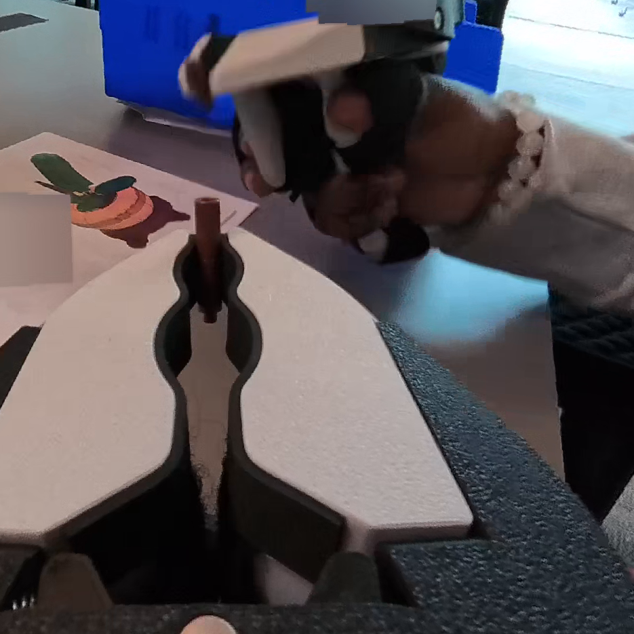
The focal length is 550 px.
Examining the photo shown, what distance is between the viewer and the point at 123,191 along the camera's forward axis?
12.84 inches

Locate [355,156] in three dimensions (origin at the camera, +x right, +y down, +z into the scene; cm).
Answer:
(1.4, -6.8, 22.8)

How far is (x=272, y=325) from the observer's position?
9.6cm

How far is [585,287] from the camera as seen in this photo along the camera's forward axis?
31.5 centimetres

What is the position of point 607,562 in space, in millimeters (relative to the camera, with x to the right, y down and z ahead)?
(30, 26, 70)

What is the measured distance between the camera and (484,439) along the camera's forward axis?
0.268 feet

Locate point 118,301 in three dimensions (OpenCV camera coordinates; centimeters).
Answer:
(-3.7, -0.3, 9.6)

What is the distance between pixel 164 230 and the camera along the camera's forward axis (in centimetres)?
30.2

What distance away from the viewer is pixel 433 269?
0.33 metres

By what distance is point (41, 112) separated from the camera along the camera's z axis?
393 millimetres

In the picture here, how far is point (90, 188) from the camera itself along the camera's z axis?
1.048 ft

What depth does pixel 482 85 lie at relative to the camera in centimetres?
36.1
